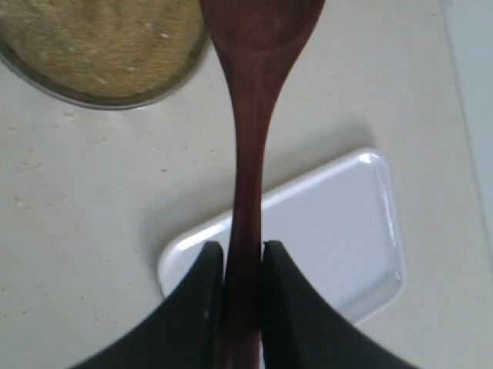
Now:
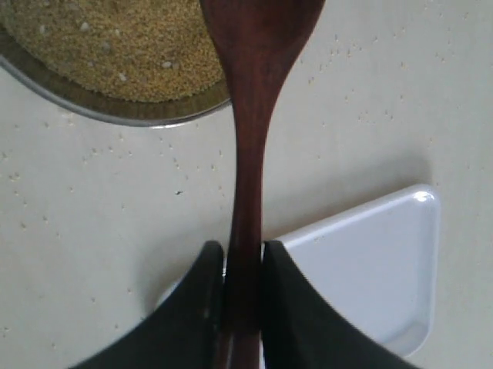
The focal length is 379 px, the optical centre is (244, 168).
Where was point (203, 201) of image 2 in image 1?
[182, 176]
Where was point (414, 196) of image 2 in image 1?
[361, 158]
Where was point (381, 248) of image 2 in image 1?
[343, 205]
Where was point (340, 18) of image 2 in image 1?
hidden
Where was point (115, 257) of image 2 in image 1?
[119, 226]
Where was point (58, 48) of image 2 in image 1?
[56, 67]
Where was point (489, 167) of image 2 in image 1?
[429, 127]
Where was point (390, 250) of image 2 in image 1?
[352, 206]
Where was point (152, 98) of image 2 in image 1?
[124, 93]
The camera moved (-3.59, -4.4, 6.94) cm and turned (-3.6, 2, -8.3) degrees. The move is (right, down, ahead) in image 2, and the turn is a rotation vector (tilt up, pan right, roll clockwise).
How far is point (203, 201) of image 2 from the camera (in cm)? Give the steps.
Match in image 1: (182, 176)
Lens distortion: small
Corrected for the turn = (182, 176) rotated by (3.6, -2, 8.3) degrees = (169, 142)
Shift in y = 142 − 201 = -59 px
Pixels from centre = 142 − 168 = -26 px
Depth = (focal length × move down − pixels from centre × move ahead) / shift = (379 × (-4.4) − (-26) × 6.94) / (-59) = (-1667.6 − (-180.44)) / (-59) = -1487.16 / (-59) = 25.2 cm
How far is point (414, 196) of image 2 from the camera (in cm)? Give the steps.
Match in image 1: (361, 158)
Lens distortion: small
Corrected for the turn = (361, 158) rotated by (3.6, -2, 8.3) degrees = (349, 150)
Shift in x = 349 − 414 = -65 px
Pixels from centre = 349 − 244 = 105 px
Depth = (focal length × move right − pixels from centre × move ahead) / shift = (379 × (-3.59) − 105 × 6.94) / (-65) = (-1360.61 − 728.7) / (-65) = -2089.31 / (-65) = 32.1 cm
